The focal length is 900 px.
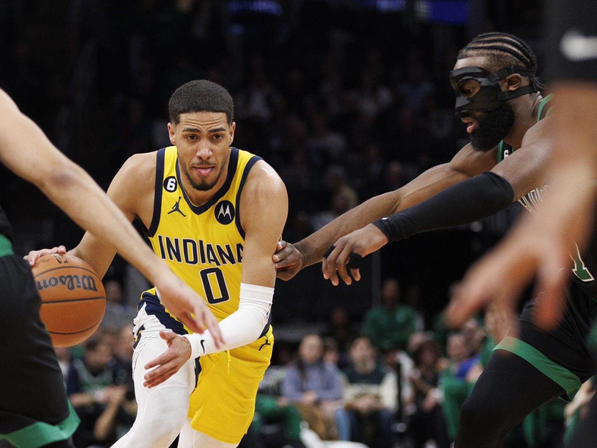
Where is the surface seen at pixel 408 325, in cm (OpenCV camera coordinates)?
(144, 132, 1172)

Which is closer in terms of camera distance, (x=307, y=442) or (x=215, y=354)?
(x=215, y=354)

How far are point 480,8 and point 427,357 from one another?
8758 mm

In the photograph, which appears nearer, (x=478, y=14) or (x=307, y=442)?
(x=307, y=442)

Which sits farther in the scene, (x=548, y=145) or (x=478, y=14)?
(x=478, y=14)

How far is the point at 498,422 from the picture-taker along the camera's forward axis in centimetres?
408

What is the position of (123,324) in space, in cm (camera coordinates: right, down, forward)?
(-213, 123, 1095)

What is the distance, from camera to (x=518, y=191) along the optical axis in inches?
136

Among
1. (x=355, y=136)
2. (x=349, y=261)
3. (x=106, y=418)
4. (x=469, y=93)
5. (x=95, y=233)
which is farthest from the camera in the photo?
(x=355, y=136)

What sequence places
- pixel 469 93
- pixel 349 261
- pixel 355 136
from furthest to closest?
pixel 355 136, pixel 469 93, pixel 349 261

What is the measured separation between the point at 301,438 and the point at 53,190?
23.2ft

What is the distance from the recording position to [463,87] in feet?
13.8

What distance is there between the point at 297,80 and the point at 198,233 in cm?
1144

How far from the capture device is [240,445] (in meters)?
5.71

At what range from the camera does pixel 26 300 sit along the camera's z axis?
9.26ft

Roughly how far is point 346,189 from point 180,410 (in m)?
8.59

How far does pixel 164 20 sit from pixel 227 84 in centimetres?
194

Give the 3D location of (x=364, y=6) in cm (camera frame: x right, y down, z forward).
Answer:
(130, -430, 1780)

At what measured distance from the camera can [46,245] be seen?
12429 mm

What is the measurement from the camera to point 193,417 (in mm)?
4483

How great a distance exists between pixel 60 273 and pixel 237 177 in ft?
3.25

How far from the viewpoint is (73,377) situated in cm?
967

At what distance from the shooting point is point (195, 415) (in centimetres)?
447
